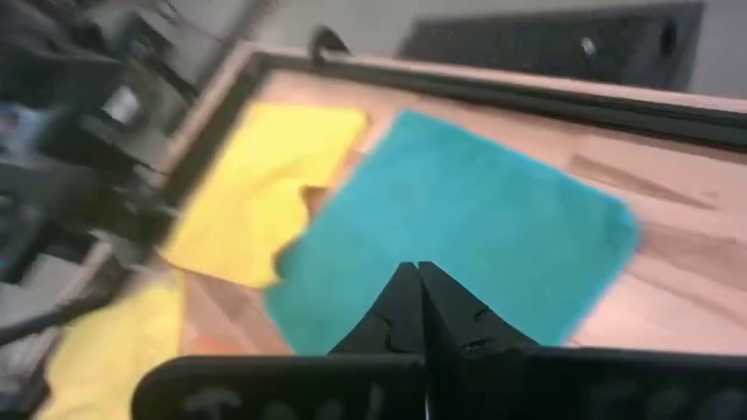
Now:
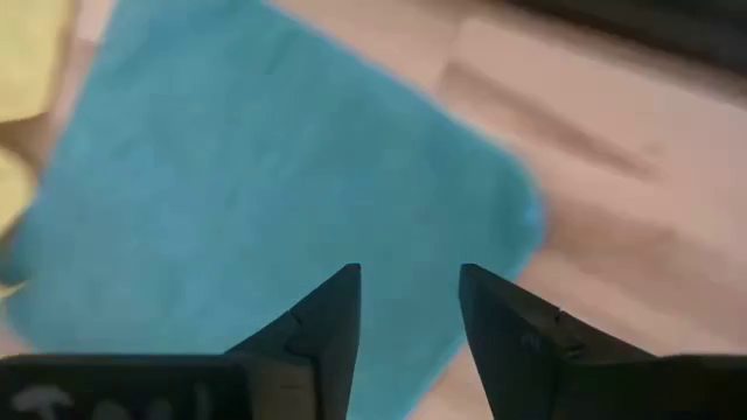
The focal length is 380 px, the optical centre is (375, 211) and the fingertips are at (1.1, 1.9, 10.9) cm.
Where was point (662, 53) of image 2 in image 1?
[718, 146]
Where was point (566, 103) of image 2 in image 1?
[651, 173]
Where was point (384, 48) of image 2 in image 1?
[534, 149]
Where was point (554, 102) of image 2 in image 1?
[643, 172]
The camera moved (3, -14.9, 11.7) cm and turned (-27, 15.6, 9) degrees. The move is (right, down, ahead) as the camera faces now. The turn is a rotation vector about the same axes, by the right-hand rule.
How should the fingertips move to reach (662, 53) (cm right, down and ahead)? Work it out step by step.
Same point in image 1: (718, 146)
Lens distortion: small
Corrected for the turn = (718, 146) rotated by (27, -15.6, -9) degrees = (589, -87)
Parallax in y = -87 - 53 = -140 px
Pixels from centre = -87 - 211 = -298 px
Depth = (focal length · move down - pixels from centre · move ahead) / parallax = (380 · (-14.9) - (-298) · 11.7) / (-140) = (-5662 - (-3486.6)) / (-140) = -2175.4 / (-140) = 15.5 cm
Right of the camera ≈ 11.9 cm
Down from the camera ≈ -6.6 cm
From the fingertips = (right, down, depth) - fingertips = (11.9, -6.6, 15.5) - (1.1, 1.9, 10.9) = (10.8, -8.5, 4.6) cm
Between the fingers? no
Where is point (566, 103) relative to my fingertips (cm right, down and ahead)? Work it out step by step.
Same point in image 1: (651, 173)
Lens distortion: small
Corrected for the turn = (651, 173) rotated by (27, -15.6, -9) degrees = (527, -50)
Parallax in y = -50 - 103 = -153 px
Pixels from centre = -50 - 211 = -261 px
Depth = (focal length · move down - pixels from centre · move ahead) / parallax = (380 · (-14.9) - (-261) · 11.7) / (-153) = (-5662 - (-3053.7)) / (-153) = -2608.3 / (-153) = 17.0 cm
Right of the camera = (x - centre x) · depth / focal length = (566 - 375) · 17.0 / 380 = 8.5 cm
Down from the camera = (y - centre y) · depth / focal length = (103 - 211) · 17.0 / 380 = -4.8 cm
From the fingertips = (right, down, depth) - fingertips = (8.5, -4.8, 17.0) - (1.1, 1.9, 10.9) = (7.4, -6.7, 6.1) cm
Between the fingers? no
